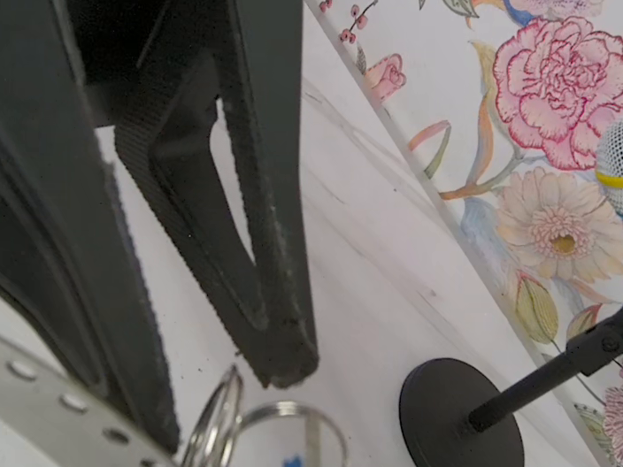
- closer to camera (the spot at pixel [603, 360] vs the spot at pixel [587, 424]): spot at pixel [603, 360]
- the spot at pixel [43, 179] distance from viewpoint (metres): 0.082
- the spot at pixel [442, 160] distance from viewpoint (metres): 0.698
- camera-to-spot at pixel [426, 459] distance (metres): 0.445
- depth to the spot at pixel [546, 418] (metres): 0.549
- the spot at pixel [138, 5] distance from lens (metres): 0.122
